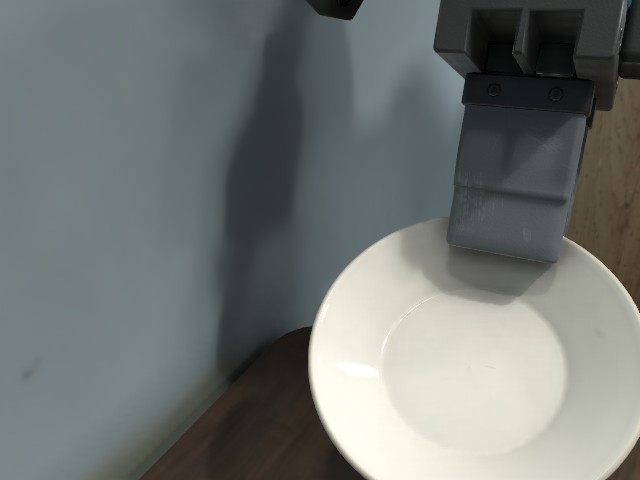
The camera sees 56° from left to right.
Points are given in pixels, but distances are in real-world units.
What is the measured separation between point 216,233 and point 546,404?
170 millimetres

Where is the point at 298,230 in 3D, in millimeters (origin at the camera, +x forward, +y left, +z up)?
(363, 13, 6)

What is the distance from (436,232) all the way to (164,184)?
11.7 cm

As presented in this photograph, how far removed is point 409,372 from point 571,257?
7.0 centimetres

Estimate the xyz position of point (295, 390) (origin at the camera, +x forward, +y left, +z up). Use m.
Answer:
(0.315, 0.013, -0.079)

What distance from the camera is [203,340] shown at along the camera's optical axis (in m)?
0.307

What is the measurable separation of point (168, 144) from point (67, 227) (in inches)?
2.26

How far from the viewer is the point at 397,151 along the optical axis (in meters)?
0.463

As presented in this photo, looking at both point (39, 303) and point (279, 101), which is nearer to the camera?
point (39, 303)

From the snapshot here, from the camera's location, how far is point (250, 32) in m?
0.286

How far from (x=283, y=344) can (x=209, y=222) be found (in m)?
0.095

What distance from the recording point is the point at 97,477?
0.864 feet

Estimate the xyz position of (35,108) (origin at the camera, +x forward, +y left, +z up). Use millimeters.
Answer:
(201, 95, 44)

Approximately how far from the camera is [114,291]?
0.815ft

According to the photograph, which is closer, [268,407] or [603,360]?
[603,360]

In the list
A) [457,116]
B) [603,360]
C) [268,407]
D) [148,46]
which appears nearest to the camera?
[603,360]

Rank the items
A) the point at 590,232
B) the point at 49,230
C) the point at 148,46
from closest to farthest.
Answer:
the point at 49,230, the point at 148,46, the point at 590,232

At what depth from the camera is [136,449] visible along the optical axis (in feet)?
0.922

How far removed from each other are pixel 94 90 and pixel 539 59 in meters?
0.155

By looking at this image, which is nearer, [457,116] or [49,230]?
[49,230]

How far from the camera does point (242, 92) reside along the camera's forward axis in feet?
0.953

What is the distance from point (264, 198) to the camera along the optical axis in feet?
1.068

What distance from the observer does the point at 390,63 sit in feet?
1.378
